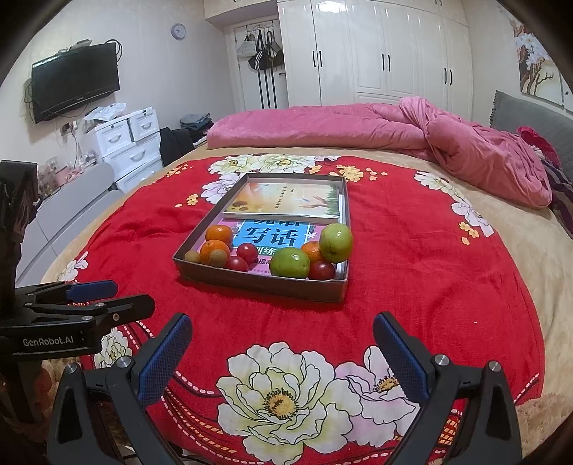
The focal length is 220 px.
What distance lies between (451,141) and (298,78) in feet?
7.741

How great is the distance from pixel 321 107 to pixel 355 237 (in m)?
1.125

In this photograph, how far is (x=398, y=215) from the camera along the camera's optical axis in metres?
0.349

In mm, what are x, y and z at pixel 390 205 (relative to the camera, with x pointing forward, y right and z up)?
(374, 200, 85)

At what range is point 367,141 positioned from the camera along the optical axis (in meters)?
0.688

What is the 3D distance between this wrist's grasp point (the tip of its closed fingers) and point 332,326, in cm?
10.8

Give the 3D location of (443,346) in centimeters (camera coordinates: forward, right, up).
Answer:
(16.9, 16.6, -10.1)

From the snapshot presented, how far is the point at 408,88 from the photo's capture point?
1.717 m

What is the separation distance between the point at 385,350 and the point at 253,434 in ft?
0.484

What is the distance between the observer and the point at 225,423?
15.1 cm

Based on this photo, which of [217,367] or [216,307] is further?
[216,307]

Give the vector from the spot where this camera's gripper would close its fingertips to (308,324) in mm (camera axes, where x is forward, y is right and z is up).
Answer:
(93, 25, -42)

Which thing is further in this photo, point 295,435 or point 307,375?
point 307,375

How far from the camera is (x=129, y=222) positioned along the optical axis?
1.292 ft

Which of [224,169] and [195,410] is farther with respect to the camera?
[224,169]

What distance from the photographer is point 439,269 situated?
250 mm

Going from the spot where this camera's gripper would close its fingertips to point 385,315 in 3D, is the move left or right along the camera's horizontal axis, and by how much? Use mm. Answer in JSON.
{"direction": "right", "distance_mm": 50}

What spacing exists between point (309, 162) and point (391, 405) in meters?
0.564

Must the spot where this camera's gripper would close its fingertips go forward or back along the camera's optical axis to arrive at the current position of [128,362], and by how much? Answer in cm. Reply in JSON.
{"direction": "back", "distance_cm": 6.9}

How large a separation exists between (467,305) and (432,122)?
60.4 centimetres

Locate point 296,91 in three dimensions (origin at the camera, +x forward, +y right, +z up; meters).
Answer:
(2.145, 0.150, 1.924)

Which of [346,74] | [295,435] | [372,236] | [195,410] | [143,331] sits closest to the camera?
[295,435]

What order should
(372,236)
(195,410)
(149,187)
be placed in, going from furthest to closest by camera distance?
(149,187) > (372,236) > (195,410)

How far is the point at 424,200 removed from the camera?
373mm

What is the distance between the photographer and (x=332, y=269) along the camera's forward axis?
241mm

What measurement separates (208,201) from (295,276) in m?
0.294

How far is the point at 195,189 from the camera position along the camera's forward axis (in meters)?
0.488
